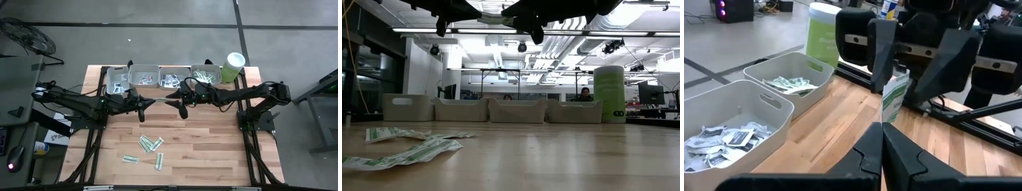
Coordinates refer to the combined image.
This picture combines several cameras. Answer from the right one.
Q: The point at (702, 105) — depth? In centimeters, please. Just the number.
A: 37
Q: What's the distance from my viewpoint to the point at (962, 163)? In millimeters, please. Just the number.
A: 495
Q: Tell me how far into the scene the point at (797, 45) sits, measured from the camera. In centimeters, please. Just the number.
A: 324
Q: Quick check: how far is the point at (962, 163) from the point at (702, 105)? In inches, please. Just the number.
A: 23
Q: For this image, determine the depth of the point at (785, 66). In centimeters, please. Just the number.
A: 59
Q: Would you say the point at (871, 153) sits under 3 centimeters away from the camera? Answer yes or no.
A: No.
